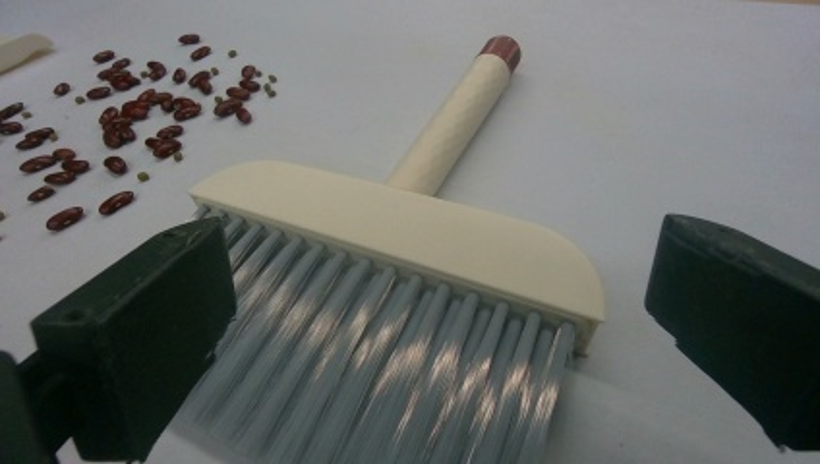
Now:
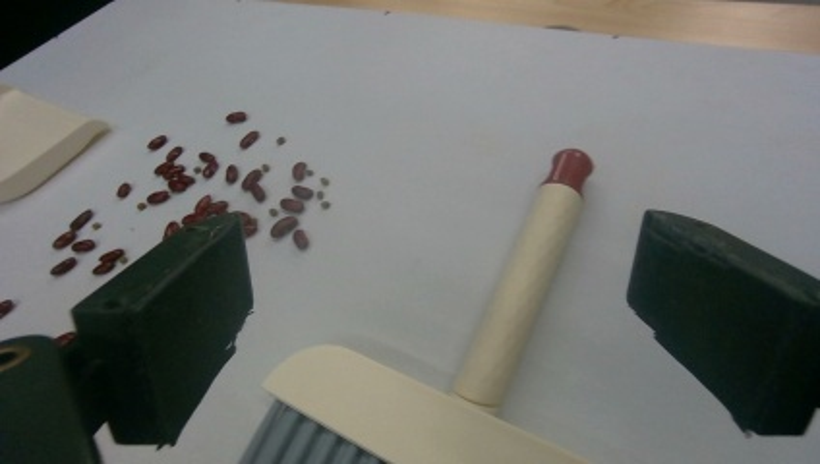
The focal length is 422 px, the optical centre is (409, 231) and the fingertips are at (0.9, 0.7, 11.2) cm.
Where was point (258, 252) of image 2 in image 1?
[201, 128]
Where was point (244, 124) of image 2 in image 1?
[197, 44]
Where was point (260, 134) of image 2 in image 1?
[212, 50]
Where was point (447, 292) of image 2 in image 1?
[382, 144]
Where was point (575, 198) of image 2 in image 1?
[504, 67]
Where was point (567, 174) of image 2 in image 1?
[499, 51]
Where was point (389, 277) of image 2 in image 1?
[329, 138]
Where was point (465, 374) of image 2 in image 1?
[399, 175]
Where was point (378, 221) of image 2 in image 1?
[321, 102]
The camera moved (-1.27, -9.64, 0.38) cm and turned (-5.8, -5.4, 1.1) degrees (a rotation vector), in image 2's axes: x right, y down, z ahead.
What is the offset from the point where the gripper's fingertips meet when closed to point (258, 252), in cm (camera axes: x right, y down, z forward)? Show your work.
Match in image 1: (201, 128)
Lens distortion: small
Without the rotation = (201, 128) rotated by (5.8, 5.4, -1.1) degrees = (241, 90)
Parallax in y = 90 - 252 = -162 px
Pixels from centre = 90 - 231 = -141 px
Depth = (focal length * move down - pixels from centre * move ahead) / parallax = (422 * (-9.64) - (-141) * 0.38) / (-162) = (-4068.08 - (-53.58)) / (-162) = -4014.5 / (-162) = 24.8 cm
Right of the camera = (x - centre x) * depth / focal length = (258 - 409) * 24.8 / 422 = -8.9 cm
Down from the camera = (y - centre y) * depth / focal length = (252 - 231) * 24.8 / 422 = 1.2 cm
Offset = (right, down, depth) - fingertips = (-8.9, 1.2, 24.8) - (0.9, 0.7, 11.2) = (-9.8, 0.5, 13.6) cm
Between the fingers? no
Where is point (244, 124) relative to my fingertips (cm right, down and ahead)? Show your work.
Match in image 1: (197, 44)
Lens distortion: small
Without the rotation = (197, 44) rotated by (5.8, 5.4, -1.1) degrees = (232, 4)
Parallax in y = 4 - 124 = -120 px
Pixels from centre = 4 - 231 = -227 px
Depth = (focal length * move down - pixels from centre * move ahead) / parallax = (422 * (-9.64) - (-227) * 0.38) / (-120) = (-4068.08 - (-86.26)) / (-120) = -3981.82 / (-120) = 33.2 cm
Right of the camera = (x - centre x) * depth / focal length = (244 - 409) * 33.2 / 422 = -13.0 cm
Down from the camera = (y - centre y) * depth / focal length = (124 - 231) * 33.2 / 422 = -8.4 cm
Offset = (right, down, depth) - fingertips = (-13.0, -8.4, 33.2) - (0.9, 0.7, 11.2) = (-13.9, -9.1, 22.0) cm
Between the fingers? no
